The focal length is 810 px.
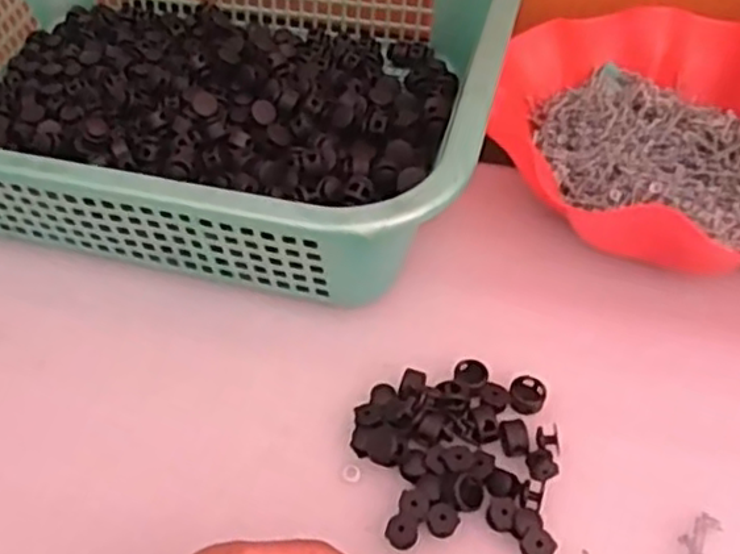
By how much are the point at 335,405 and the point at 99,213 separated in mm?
157

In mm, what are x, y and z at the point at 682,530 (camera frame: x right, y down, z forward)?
(132, 108, 363)

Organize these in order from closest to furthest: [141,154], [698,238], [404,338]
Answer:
[698,238]
[404,338]
[141,154]

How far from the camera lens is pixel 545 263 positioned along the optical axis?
447mm

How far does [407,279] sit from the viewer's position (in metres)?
0.444

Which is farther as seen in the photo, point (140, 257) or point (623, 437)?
point (140, 257)

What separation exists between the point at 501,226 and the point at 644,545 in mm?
176

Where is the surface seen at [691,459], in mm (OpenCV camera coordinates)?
(143, 82, 383)

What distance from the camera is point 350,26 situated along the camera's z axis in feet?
1.930

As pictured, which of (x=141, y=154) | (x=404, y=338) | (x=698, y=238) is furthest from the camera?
(x=141, y=154)

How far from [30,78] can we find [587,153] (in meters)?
0.382

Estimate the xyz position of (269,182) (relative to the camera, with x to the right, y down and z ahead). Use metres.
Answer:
(-0.059, -0.054, 0.458)

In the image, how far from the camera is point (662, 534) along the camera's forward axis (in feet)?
1.189

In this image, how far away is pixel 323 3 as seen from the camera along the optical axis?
23.01 inches

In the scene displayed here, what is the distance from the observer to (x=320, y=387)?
40.7cm

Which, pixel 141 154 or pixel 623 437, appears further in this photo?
pixel 141 154

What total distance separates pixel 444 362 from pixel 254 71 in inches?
9.55

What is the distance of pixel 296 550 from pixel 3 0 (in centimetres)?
48.0

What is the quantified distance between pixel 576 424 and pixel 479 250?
0.349ft

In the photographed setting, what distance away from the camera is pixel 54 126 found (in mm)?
518

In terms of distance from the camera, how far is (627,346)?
0.422m

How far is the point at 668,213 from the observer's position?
38.2 cm
